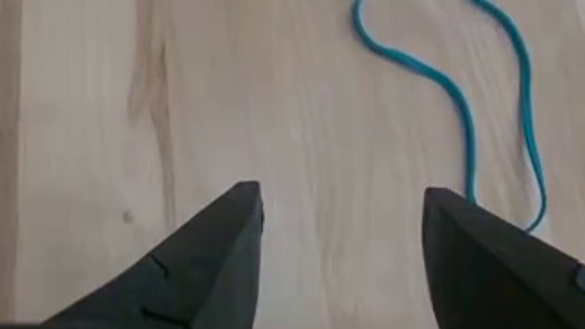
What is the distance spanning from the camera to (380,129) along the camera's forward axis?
0.710 ft

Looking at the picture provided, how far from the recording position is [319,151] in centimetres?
20.8

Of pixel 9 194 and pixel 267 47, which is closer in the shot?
pixel 9 194

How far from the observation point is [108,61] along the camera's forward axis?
0.643ft

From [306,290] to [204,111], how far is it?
0.227 ft

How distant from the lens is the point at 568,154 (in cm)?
23.6

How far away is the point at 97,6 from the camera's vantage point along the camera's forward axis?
0.658 ft

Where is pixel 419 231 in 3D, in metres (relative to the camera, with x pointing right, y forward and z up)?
(0.045, 0.209, -0.023)

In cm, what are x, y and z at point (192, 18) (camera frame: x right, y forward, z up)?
(-3.7, 20.9, 5.4)

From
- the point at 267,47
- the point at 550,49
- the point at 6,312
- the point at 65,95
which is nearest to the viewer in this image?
the point at 6,312

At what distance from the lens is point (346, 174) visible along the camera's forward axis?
0.208 m

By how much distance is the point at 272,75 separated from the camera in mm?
211

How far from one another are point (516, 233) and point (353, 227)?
120 millimetres

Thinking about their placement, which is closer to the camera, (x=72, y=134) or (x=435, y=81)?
(x=72, y=134)

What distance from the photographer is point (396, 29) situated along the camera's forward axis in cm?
23.1

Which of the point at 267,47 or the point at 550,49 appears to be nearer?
the point at 267,47

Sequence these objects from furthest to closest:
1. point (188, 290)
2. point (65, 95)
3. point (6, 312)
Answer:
point (65, 95)
point (6, 312)
point (188, 290)

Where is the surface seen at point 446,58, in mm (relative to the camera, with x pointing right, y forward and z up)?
(63, 234, 44)

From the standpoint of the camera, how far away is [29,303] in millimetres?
171

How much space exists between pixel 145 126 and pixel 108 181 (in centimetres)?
2.2

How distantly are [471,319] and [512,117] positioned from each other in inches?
6.55

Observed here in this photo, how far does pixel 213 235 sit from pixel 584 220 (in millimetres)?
194

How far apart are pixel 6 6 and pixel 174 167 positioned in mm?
80
